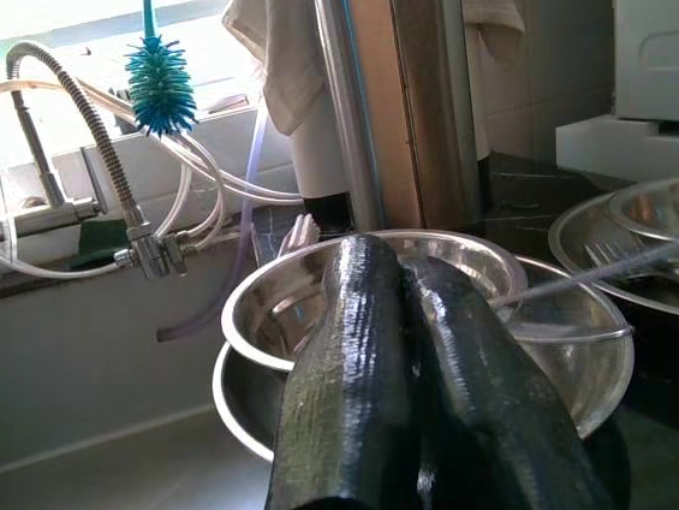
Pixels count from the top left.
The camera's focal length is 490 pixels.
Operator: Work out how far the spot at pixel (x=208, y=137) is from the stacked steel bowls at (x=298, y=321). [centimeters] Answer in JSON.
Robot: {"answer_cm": 39.0}
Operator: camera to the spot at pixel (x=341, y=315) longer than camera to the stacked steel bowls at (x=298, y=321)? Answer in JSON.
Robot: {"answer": false}
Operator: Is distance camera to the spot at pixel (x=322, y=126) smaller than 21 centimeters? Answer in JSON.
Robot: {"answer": false}
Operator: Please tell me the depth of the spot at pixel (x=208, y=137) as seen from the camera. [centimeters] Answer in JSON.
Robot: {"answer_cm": 57.9}
